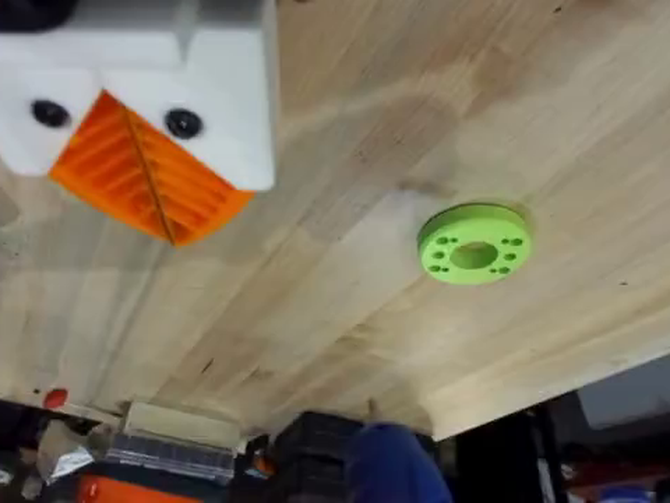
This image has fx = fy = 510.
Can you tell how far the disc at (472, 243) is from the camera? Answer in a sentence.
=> Measured from the camera, the disc at (472, 243) is 44.9 centimeters away.
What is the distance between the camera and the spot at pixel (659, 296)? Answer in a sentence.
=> The spot at pixel (659, 296) has a depth from the camera of 51.0 centimeters.
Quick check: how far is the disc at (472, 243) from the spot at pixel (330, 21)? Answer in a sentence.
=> The actual distance between the disc at (472, 243) and the spot at pixel (330, 21) is close to 23.4 centimeters.
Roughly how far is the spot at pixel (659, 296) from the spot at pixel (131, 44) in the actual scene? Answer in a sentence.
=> Going straight from the spot at pixel (659, 296) to the spot at pixel (131, 44) covers 55.4 centimeters.
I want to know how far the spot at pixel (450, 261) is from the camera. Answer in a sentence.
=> From the look of it, the spot at pixel (450, 261) is 44.3 centimeters from the camera.
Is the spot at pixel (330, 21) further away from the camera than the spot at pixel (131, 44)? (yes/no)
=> yes
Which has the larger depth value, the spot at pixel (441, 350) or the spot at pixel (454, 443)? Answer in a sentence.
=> Of the spot at pixel (441, 350) and the spot at pixel (454, 443), the one sitting further away is the spot at pixel (454, 443).
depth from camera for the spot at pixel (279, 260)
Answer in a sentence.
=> From the look of it, the spot at pixel (279, 260) is 48.1 centimeters from the camera.
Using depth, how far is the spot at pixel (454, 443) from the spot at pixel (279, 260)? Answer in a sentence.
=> The distance separating the spot at pixel (454, 443) and the spot at pixel (279, 260) is roughly 233.0 centimeters.
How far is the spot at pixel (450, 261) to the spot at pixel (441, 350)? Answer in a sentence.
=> As the crow flies, the spot at pixel (450, 261) to the spot at pixel (441, 350) is 20.3 centimeters.
